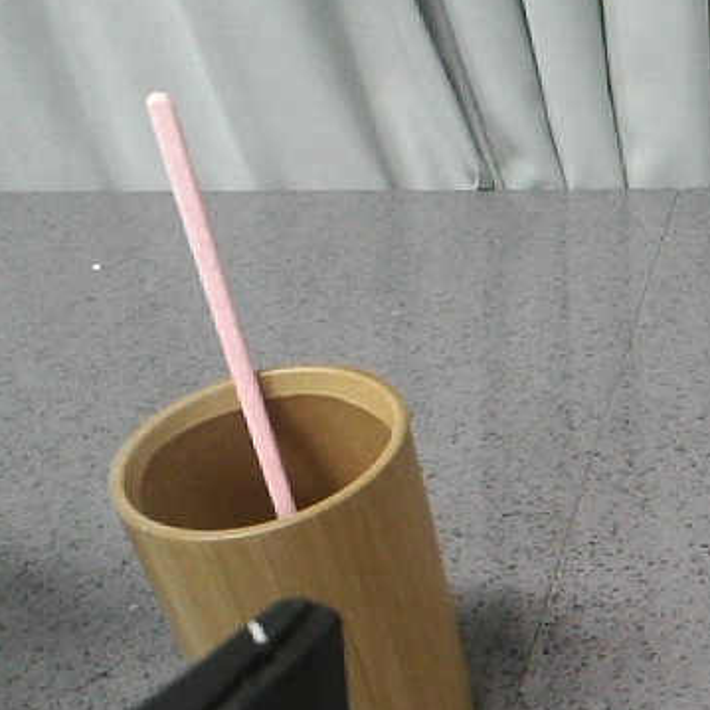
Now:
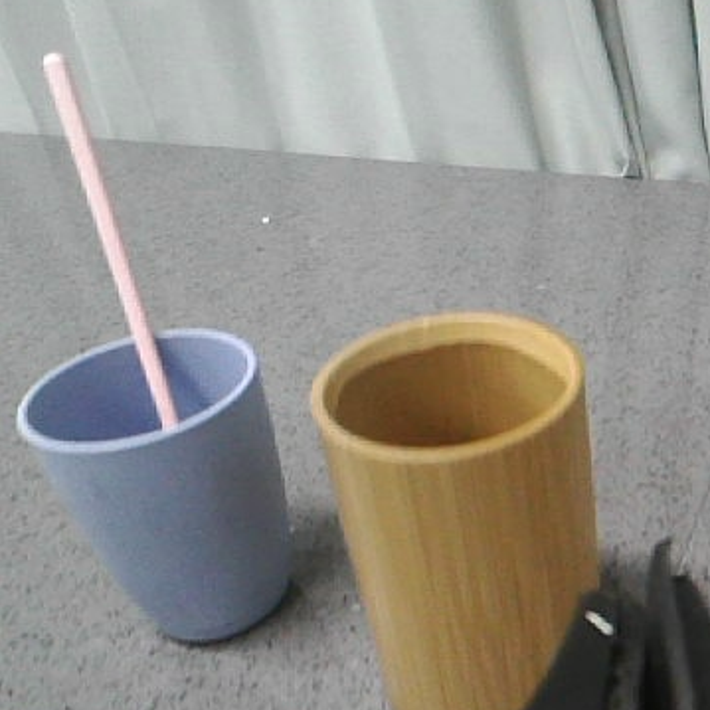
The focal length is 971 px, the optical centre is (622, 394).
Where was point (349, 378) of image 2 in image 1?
[154, 454]
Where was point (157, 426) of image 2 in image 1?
out of view
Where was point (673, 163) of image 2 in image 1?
[525, 172]
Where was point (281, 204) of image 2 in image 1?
[113, 248]
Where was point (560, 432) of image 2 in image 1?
[385, 486]
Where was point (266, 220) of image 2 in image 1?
[96, 267]
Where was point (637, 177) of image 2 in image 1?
[490, 188]
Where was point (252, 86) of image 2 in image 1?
[70, 124]
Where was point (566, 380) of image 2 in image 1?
[390, 428]
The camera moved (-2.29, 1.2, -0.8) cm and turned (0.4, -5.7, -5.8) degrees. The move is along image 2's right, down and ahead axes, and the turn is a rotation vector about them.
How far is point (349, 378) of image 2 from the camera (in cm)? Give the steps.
Same point in image 1: (154, 454)
Lens distortion: small
Without the rotation = (154, 454) rotated by (-0.4, 5.7, 5.8) degrees = (264, 417)
Disparity in x = 264 − 349 = -85 px
Pixels from centre = 264 − 622 = -358 px
Depth = (focal length × move right − pixels from centre × move ahead) / disparity = (971 × (-2.29) − (-358) × (-0.8)) / (-85) = (-2223.59 − 286.4) / (-85) = -2509.99 / (-85) = 29.5 cm
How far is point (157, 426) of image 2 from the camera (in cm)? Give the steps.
Same point in image 1: out of view, so can't triangulate
Depth ≈ 38.6 cm
